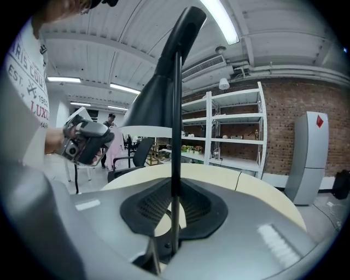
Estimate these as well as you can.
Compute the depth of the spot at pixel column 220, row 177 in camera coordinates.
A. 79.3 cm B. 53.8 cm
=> B
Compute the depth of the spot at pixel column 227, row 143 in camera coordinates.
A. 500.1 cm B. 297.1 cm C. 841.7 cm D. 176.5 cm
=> D
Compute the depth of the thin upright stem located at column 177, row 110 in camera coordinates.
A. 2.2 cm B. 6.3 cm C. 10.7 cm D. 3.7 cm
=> C
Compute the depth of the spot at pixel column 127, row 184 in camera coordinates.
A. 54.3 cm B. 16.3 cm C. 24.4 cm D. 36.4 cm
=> D
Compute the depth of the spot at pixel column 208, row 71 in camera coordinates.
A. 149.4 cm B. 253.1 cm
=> A
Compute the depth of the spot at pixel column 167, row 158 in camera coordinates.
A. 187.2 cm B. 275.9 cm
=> B
